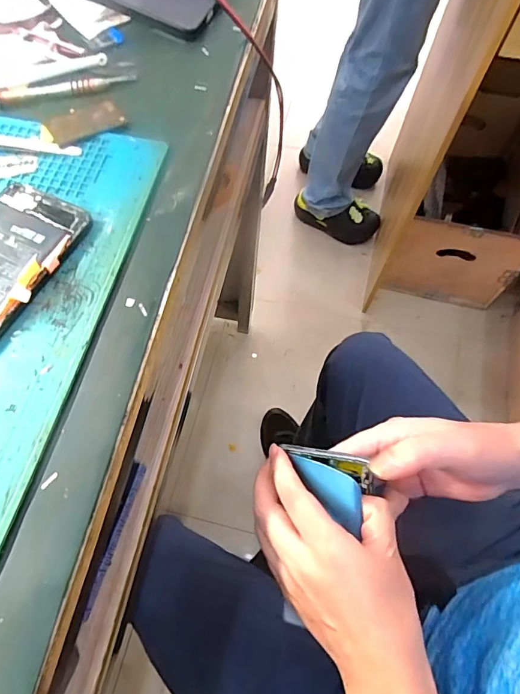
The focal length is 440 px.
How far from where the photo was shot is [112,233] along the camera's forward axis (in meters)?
0.317

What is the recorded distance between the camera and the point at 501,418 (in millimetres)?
1228

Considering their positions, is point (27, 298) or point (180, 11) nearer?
point (27, 298)

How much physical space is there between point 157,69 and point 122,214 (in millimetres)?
173

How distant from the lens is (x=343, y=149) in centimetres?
113.7

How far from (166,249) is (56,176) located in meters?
0.111

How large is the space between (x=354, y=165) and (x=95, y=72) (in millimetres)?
890

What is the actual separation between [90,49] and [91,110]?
8.5 centimetres

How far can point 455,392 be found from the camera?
4.112ft

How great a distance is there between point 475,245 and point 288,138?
4.027 feet

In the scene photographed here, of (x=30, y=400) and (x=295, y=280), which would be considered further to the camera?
(x=295, y=280)

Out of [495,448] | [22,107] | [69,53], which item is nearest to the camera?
[495,448]

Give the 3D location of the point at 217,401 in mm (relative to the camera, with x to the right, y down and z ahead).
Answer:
(-107, 138, 1062)

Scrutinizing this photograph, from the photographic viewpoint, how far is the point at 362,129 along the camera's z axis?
108.2 centimetres

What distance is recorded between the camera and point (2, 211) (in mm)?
312

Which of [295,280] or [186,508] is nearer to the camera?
[186,508]

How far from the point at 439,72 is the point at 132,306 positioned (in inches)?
42.42

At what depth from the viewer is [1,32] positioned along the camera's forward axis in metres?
0.419

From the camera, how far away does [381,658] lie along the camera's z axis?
249 mm

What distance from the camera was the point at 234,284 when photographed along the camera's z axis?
1076 millimetres

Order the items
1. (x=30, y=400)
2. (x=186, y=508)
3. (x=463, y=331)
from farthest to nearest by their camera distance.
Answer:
(x=463, y=331), (x=186, y=508), (x=30, y=400)

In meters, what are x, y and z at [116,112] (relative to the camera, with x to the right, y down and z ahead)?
(-0.119, -0.189, 0.377)

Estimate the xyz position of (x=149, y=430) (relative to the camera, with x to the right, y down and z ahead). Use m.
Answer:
(-0.106, 0.081, 0.407)
